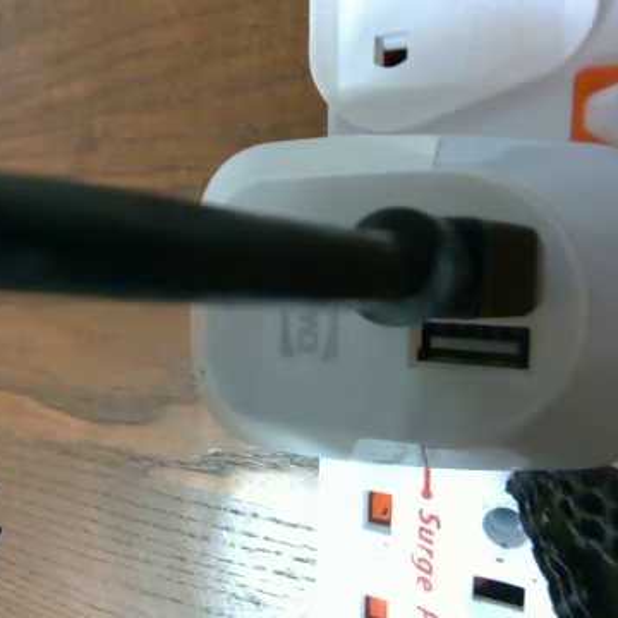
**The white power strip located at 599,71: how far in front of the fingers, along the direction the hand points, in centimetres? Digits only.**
2.5

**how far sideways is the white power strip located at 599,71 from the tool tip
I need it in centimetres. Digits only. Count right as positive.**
6.0

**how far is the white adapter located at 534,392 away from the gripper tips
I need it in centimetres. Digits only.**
5.2

